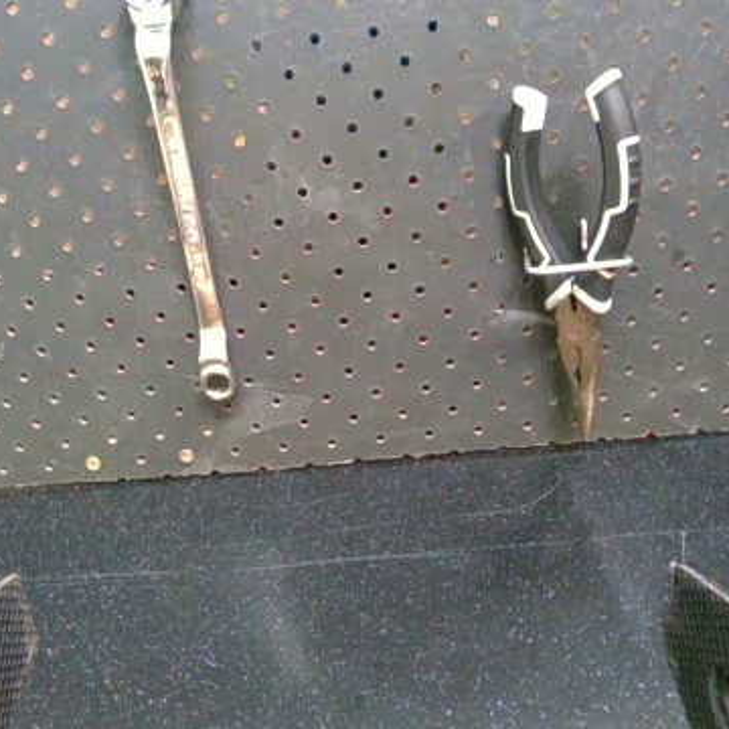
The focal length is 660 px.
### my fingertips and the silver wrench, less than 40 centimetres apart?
yes

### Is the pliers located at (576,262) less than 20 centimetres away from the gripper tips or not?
no

